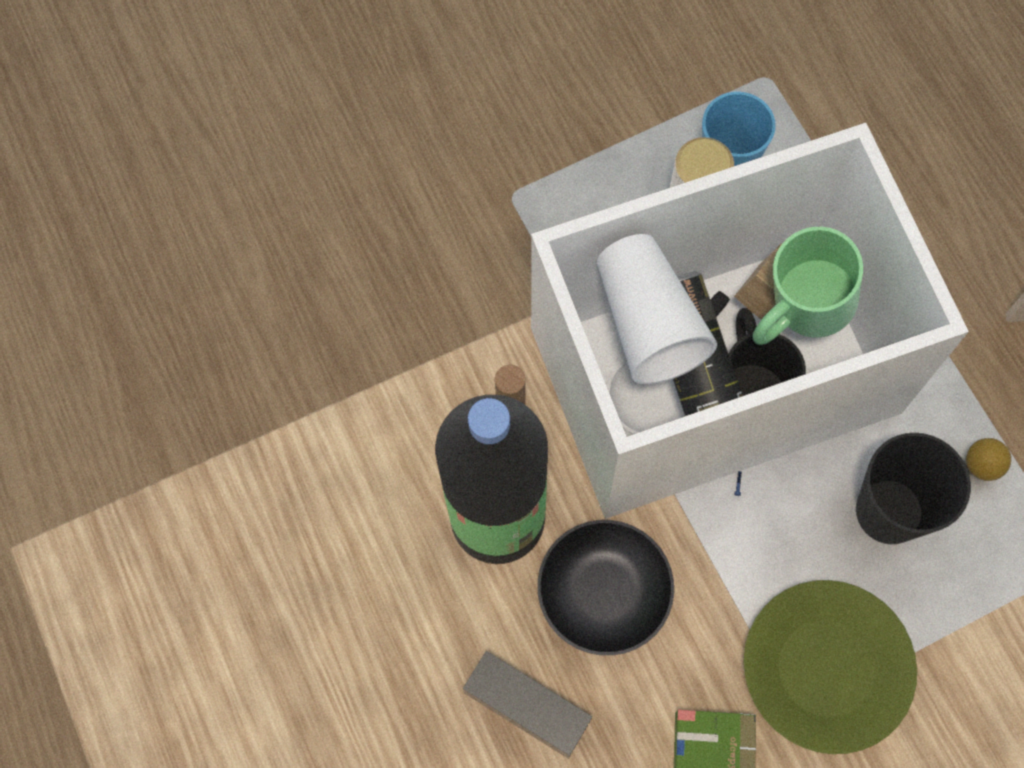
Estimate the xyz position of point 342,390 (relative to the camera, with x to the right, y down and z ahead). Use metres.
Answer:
(-0.267, 0.010, 2.288)

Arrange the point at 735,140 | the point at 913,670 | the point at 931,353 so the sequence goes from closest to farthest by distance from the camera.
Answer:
1. the point at 931,353
2. the point at 913,670
3. the point at 735,140

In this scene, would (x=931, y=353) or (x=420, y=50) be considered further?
(x=420, y=50)

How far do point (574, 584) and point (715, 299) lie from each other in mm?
306

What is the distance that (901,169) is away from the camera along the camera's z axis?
2400 mm

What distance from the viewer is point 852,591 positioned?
1299 millimetres

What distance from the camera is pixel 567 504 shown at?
1.348 m

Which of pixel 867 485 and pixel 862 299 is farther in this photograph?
pixel 862 299

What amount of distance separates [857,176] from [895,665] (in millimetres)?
431

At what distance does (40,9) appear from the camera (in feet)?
8.259

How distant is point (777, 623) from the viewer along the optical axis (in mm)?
1297

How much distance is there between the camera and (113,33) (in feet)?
8.203

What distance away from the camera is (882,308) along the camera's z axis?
129.8cm

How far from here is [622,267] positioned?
1.205 meters

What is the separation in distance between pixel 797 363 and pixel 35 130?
160.6cm

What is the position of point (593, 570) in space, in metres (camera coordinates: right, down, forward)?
(0.074, 0.170, 1.324)

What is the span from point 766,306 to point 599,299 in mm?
156
